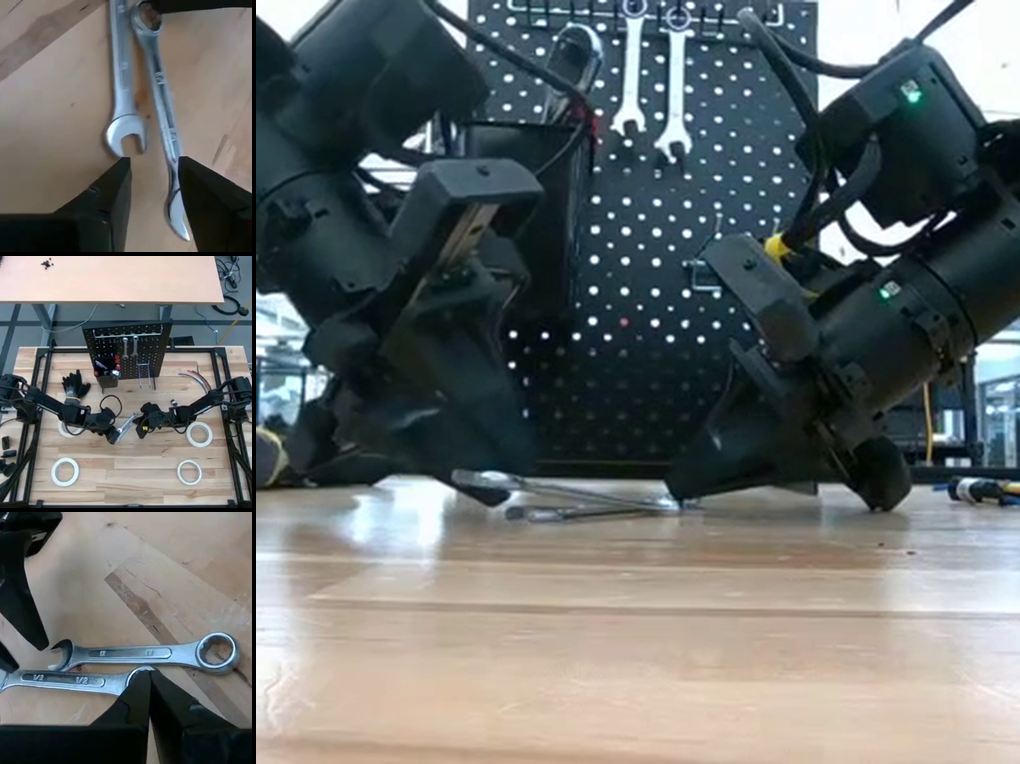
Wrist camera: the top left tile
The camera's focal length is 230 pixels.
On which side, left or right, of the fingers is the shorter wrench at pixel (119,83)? Left, that's it.
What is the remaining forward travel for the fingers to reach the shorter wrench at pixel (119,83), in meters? Approximately 0.024 meters.
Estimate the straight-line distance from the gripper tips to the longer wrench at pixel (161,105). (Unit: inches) I estimate 1.5 inches.
